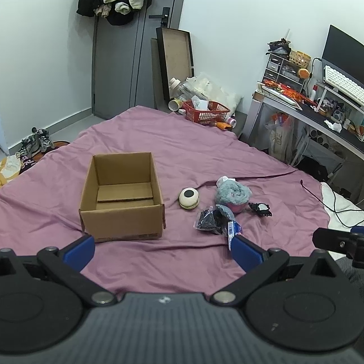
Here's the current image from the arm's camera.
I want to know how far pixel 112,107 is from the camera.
The camera is 166.1 cm from pixel 112,107.
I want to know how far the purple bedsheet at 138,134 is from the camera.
The camera is 72.8 cm from the purple bedsheet at 138,134.
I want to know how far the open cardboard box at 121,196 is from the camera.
The camera is 49.7 cm from the open cardboard box at 121,196.
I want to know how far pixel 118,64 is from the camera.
The camera is 139.6 cm from pixel 118,64.
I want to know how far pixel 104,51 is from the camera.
The camera is 137.0 cm from pixel 104,51.
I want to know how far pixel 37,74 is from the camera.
The camera is 104.9 cm from pixel 37,74.
